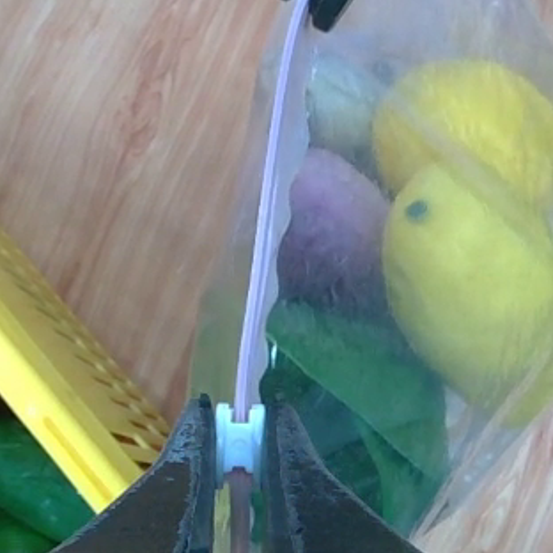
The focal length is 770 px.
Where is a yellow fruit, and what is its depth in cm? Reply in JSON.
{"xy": [474, 275], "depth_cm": 23.1}
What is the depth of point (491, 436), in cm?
24.6
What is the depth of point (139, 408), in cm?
40.9
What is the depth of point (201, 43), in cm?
50.8
